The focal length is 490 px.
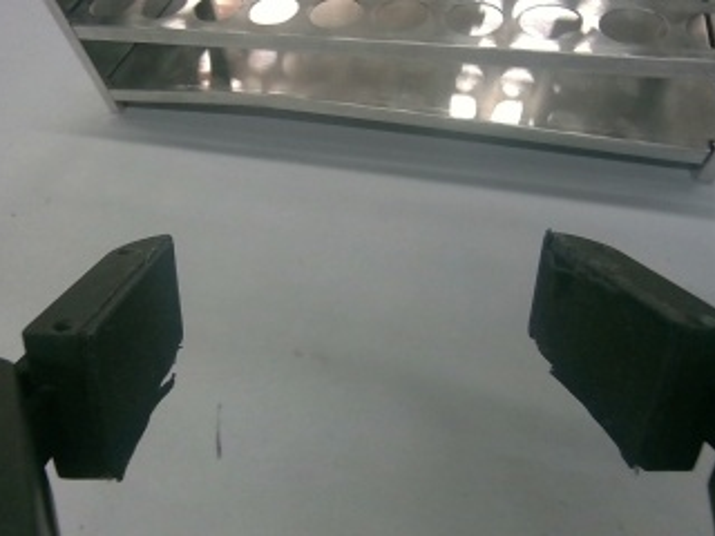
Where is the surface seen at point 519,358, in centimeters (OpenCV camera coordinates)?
(4.5, 2.5, 13.9)

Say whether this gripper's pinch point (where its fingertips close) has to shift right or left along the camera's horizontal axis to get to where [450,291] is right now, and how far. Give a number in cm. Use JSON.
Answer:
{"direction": "right", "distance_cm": 2.8}

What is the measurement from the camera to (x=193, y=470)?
12.9 cm

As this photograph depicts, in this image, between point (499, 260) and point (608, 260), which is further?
point (499, 260)

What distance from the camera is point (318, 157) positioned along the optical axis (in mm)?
189

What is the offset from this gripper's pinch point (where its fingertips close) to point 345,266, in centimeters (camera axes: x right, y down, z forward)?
(-0.5, -0.7, 4.8)

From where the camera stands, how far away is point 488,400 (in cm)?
13.3

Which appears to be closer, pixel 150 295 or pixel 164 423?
pixel 150 295

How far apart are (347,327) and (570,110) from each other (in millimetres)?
103

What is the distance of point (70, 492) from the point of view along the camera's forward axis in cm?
12.8

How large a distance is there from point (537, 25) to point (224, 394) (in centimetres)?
14.2

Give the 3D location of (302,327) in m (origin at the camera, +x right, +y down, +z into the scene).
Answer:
(-0.017, 0.018, 0.151)

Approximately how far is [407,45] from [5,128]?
193 mm

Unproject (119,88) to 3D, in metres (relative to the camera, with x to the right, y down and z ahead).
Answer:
(-0.105, -0.079, 0.206)

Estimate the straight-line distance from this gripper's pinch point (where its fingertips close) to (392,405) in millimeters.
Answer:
40

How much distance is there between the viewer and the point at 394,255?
162 mm

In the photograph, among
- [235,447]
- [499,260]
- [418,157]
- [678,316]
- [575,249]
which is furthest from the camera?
[418,157]

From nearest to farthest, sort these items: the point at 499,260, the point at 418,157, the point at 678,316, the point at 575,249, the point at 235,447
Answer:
1. the point at 678,316
2. the point at 575,249
3. the point at 235,447
4. the point at 499,260
5. the point at 418,157

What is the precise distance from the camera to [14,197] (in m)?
0.191

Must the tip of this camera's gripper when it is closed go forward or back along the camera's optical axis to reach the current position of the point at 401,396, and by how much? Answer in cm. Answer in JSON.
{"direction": "forward", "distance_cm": 2.4}

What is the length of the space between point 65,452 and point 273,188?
0.129 m

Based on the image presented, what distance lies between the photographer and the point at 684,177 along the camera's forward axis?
0.168m

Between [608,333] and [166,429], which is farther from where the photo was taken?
[166,429]

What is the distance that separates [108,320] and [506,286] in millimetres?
117

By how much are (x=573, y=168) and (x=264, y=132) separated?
4.64 inches

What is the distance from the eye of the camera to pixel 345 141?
192 millimetres

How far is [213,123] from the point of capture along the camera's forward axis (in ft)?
0.672
